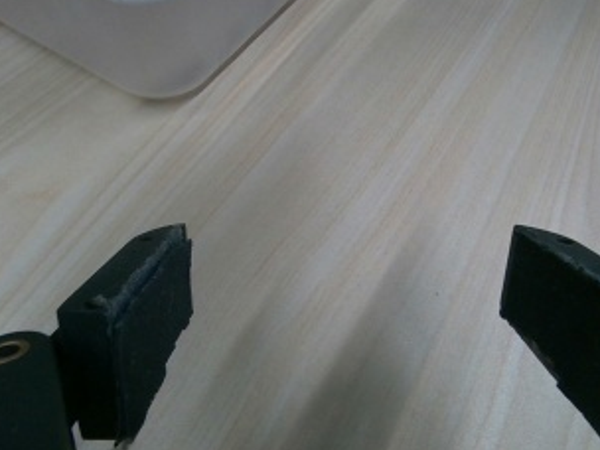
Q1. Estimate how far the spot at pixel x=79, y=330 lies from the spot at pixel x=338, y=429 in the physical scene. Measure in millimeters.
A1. 82 mm

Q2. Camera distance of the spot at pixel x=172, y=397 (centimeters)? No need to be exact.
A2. 12 cm

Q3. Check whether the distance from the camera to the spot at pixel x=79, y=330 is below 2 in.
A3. no

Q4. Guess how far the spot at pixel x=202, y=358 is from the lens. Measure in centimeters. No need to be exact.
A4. 13 cm

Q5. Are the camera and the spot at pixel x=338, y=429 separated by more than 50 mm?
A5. yes

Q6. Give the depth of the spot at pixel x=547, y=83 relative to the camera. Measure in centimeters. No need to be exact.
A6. 19 cm

